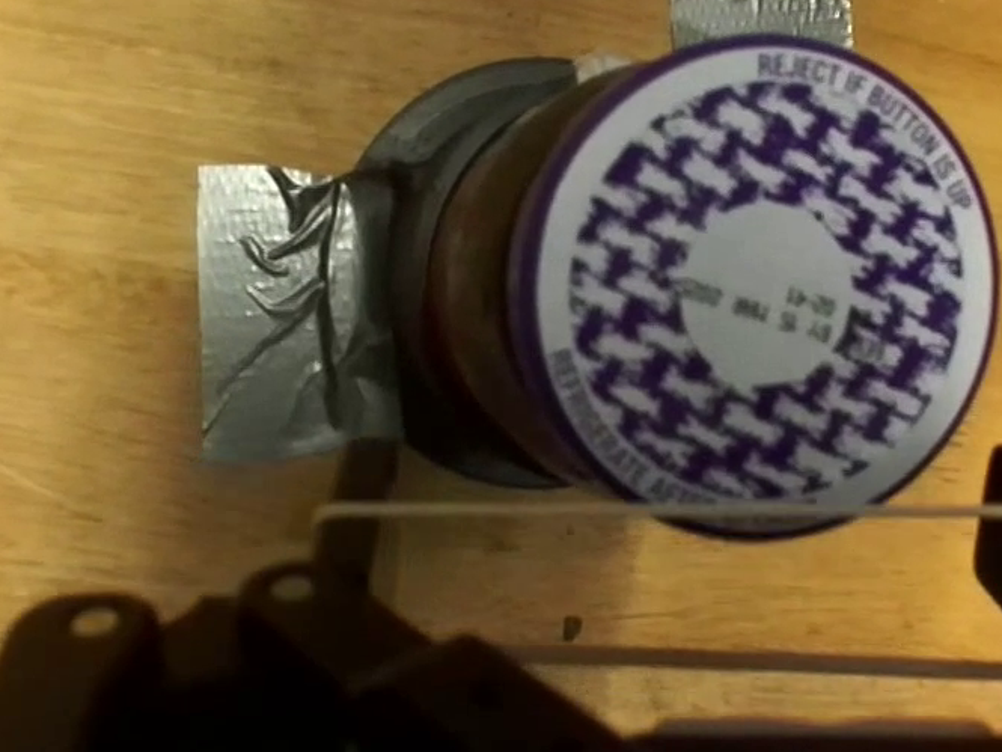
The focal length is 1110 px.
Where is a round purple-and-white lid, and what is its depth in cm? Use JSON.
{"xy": [757, 278], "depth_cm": 14.2}
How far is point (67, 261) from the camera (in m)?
0.26
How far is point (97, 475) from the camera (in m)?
0.26
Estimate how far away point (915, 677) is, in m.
0.30
